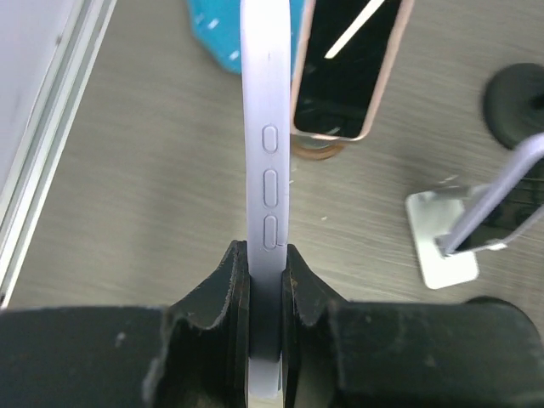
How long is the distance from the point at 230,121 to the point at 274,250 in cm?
29.7

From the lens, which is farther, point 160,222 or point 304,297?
point 160,222

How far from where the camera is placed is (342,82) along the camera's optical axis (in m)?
0.28

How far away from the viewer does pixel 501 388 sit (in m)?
0.03

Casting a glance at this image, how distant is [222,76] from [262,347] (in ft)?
1.09

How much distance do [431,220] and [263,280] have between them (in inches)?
13.13

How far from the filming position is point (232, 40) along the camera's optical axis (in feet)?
1.22

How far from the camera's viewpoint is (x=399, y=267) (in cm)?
38.0

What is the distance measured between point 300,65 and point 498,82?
281mm

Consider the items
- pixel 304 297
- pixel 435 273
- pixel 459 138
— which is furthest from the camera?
pixel 459 138

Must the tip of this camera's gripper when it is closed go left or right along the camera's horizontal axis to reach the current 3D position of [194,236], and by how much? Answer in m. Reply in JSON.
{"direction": "left", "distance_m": 0.081}

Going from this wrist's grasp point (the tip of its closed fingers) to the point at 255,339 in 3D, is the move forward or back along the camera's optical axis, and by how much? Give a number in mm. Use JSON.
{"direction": "back", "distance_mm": 44}

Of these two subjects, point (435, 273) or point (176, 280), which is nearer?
point (176, 280)

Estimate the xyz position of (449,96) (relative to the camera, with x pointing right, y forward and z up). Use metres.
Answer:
(0.216, 0.405, 0.134)

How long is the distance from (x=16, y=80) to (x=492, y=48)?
21.81 inches

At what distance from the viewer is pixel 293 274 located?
0.10 m

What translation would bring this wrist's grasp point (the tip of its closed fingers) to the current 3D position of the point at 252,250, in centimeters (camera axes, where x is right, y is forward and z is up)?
(-0.3, -4.9, 0.5)

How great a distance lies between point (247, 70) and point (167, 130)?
0.31 m

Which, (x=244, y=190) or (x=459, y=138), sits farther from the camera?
(x=459, y=138)

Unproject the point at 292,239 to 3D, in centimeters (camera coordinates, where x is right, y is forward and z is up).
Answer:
(2.2, 37.0, -3.7)

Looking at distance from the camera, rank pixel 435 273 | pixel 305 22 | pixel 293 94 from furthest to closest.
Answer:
pixel 435 273
pixel 293 94
pixel 305 22

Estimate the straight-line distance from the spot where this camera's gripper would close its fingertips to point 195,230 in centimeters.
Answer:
22.4

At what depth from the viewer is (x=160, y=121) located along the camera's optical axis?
0.36 meters

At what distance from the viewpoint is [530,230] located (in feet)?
1.33

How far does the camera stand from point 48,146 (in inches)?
13.79

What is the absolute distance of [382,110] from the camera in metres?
0.39

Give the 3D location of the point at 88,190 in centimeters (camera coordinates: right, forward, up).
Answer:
(-19.4, 35.0, 1.6)
